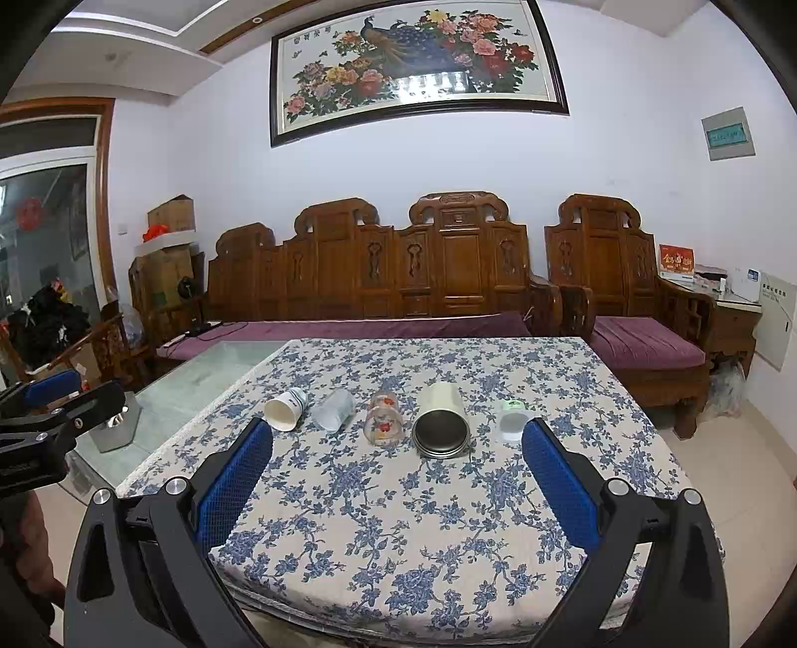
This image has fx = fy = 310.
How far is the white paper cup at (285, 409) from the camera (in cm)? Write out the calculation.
True size ≈ 7.1 cm
Endpoints: (278, 394), (295, 427)
Apparent size = sqrt((295 - 278)^2 + (427 - 394)^2) = 37 px
Distance from the camera = focal length * true size / apparent size = 310 * 7.1 / 37 = 59.5 cm
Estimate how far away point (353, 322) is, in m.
1.614
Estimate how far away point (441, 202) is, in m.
1.521
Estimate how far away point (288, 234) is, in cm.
180.0
